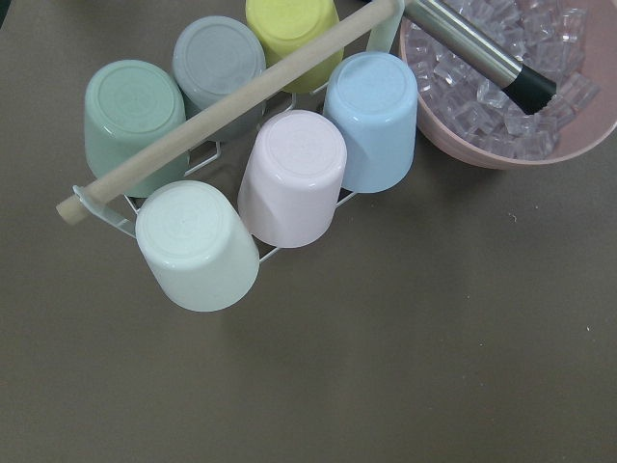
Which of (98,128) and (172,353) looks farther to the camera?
(172,353)

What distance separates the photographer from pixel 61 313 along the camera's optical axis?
397 millimetres

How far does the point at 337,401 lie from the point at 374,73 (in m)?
0.277

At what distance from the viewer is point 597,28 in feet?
1.290

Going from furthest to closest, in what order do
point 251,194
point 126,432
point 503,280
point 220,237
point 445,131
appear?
point 503,280, point 126,432, point 445,131, point 251,194, point 220,237

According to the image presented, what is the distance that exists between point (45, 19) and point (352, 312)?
415 millimetres

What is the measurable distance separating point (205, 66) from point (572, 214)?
0.373 m

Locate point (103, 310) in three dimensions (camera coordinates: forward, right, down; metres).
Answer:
(0.400, -0.183, 0.068)

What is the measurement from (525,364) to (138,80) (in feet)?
1.310

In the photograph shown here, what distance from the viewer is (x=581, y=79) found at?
0.402 m

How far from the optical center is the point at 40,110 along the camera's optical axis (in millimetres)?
426

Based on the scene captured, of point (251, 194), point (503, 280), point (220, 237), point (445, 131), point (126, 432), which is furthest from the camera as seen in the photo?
point (503, 280)

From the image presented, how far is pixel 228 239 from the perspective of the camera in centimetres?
26.1

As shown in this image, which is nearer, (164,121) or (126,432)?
(164,121)

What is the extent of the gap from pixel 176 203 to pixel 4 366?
0.261m

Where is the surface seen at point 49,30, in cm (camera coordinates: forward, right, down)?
(44.0, -25.6, -20.1)

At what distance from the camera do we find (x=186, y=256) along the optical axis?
9.97 inches

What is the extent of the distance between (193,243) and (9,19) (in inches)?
14.41

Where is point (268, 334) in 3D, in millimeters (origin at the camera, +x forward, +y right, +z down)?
(406, -37, 90)

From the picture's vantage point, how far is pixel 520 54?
1.307 ft

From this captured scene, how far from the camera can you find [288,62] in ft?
0.868

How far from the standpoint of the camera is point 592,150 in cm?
45.5

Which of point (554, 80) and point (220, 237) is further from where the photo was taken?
point (554, 80)
